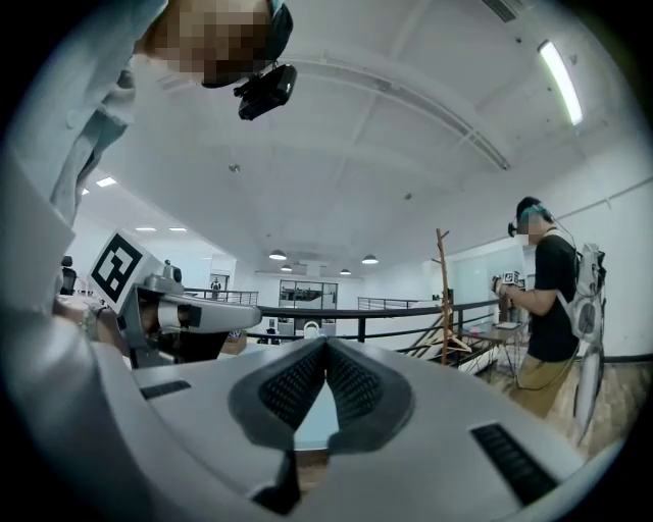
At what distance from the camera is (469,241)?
2719mm

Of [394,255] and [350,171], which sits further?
[394,255]

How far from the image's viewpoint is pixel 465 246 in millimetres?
2821

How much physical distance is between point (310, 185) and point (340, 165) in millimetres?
899

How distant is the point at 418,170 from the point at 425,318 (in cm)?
322.4

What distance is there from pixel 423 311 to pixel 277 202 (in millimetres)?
4120

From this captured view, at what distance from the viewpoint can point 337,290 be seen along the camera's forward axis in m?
7.608

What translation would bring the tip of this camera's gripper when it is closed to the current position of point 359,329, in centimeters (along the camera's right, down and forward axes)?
(26.5, 53.2, 112.9)

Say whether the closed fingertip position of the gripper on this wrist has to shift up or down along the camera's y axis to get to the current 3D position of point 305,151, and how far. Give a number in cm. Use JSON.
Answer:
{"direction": "up", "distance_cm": 207.7}

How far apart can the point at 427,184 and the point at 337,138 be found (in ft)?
7.400

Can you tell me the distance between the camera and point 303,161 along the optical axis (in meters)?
2.701

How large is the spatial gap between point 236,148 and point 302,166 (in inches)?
52.53

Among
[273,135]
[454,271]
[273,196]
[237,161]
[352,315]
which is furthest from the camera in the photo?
[454,271]

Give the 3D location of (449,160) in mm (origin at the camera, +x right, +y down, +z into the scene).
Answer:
(2296, -1932, 2185)

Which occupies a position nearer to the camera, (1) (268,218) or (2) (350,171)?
(2) (350,171)

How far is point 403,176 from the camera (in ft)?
9.439

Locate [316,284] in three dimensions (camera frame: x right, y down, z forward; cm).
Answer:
(-61.6, 116.5, 747.9)

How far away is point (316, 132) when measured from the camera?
207.1 cm

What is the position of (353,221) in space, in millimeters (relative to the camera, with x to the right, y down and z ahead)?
(783, -1283, 4857)

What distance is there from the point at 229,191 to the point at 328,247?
14.681ft

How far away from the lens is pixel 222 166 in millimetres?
2542

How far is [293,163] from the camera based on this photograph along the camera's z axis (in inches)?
108.05

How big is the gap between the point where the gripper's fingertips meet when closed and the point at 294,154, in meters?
3.257

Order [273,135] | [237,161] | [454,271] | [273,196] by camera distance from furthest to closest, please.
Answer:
[454,271] → [273,196] → [237,161] → [273,135]

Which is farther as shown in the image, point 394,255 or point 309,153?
point 394,255

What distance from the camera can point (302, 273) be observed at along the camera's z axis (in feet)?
23.878

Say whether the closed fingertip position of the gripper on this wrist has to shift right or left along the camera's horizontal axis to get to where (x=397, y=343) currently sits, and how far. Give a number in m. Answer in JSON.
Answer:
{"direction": "right", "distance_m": 1.360}
